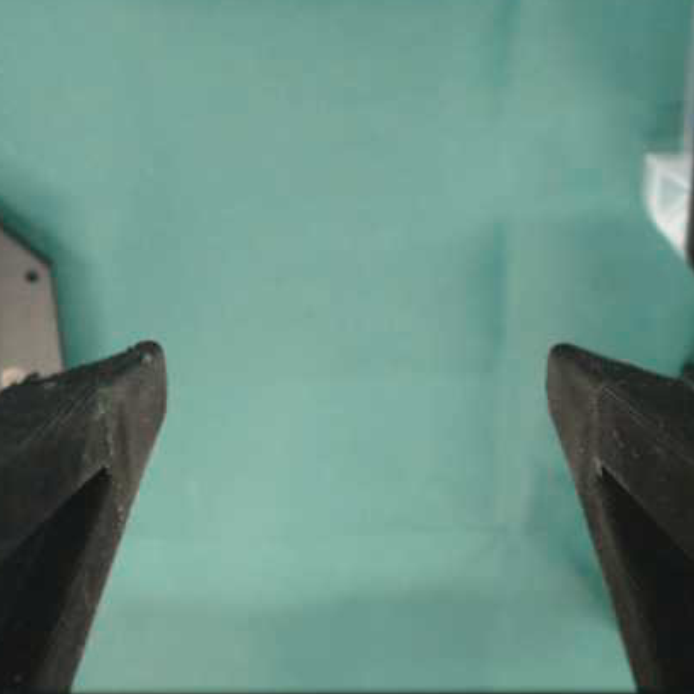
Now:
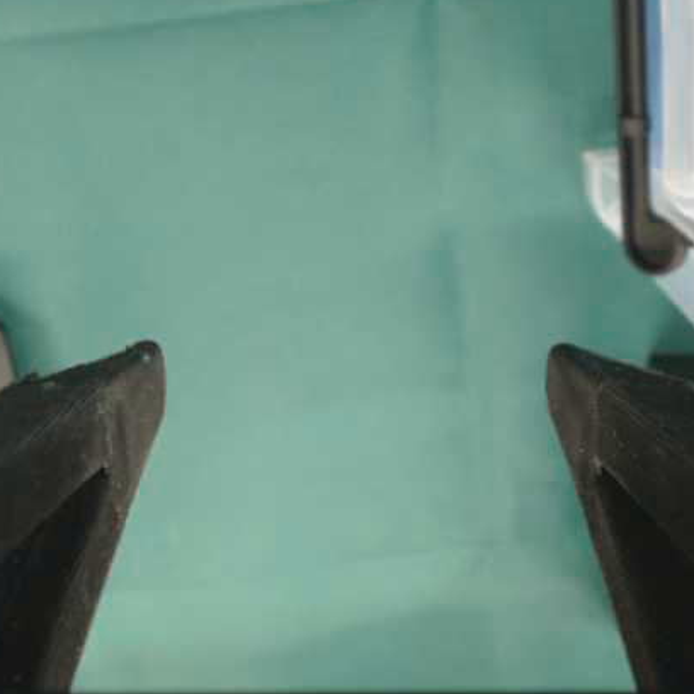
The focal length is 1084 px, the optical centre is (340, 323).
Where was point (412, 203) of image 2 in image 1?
[470, 186]
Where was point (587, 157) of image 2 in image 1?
[650, 160]
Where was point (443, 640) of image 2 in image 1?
[443, 624]
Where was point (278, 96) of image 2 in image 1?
[350, 64]
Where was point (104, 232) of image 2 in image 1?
[160, 180]
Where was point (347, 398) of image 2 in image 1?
[380, 374]
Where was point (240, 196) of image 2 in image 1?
[300, 160]
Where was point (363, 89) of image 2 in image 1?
[436, 67]
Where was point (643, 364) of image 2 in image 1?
[678, 374]
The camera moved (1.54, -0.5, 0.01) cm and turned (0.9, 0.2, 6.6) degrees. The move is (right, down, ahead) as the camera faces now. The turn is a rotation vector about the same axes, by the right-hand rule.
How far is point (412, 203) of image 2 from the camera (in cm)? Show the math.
Match in image 1: (470, 186)
Lens distortion: small
Corrected for the turn = (470, 186) rotated by (-0.9, -0.2, -6.6) degrees = (450, 190)
Shift in x = 450 - 412 = 38 px
Pixels from centre = 450 - 340 = 110 px
Depth = (focal length · move right - pixels from centre · move ahead) / shift = (1084 · 1.54 - 110 · 0.01) / 38 = (1669.36 - 1.1) / 38 = 1668.26 / 38 = 43.9 cm
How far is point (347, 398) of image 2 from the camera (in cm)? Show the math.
Match in image 1: (380, 374)
Lens distortion: small
Corrected for the turn = (380, 374) rotated by (-0.9, -0.2, -6.6) degrees = (383, 386)
Shift in x = 383 - 347 = 36 px
Pixels from centre = 383 - 340 = 43 px
Depth = (focal length · move right - pixels from centre · move ahead) / shift = (1084 · 1.54 - 43 · 0.01) / 36 = (1669.36 - 0.43) / 36 = 1668.93 / 36 = 46.4 cm
